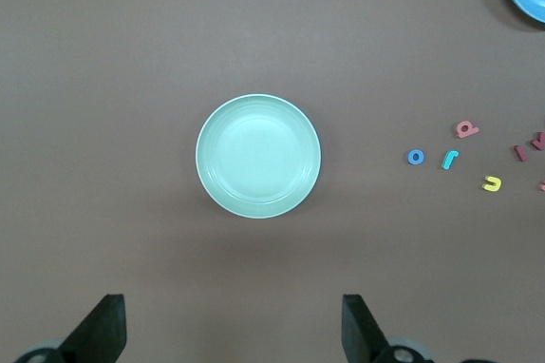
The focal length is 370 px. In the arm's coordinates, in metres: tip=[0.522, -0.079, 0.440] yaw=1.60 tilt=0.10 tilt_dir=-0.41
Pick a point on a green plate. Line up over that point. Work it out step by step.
Green plate: pixel (258, 148)
Going straight down, the gripper lands at: (263, 152)
Offset right in the image ≈ -0.008 m
Offset up in the image ≈ 0.006 m
Image right, in the arm's axes = (cos(yaw), sin(yaw)) = (cos(1.60), sin(1.60)) = (-0.029, 1.000)
Image up, in the arm's axes = (-sin(yaw), cos(yaw)) = (-1.000, -0.029)
Move = offset right × image right + offset up × image up = -0.008 × (-0.029, 1.000) + 0.006 × (-1.000, -0.029) = (-0.006, -0.008) m
Goal = tip + move = (0.522, -0.079) + (-0.006, -0.008) = (0.516, -0.087) m
Distance to move = √((-0.006)² + (-0.008)²) = 0.010 m
Lined up to begin with (within 0.02 m)? 0.010 < 0.02, so yes
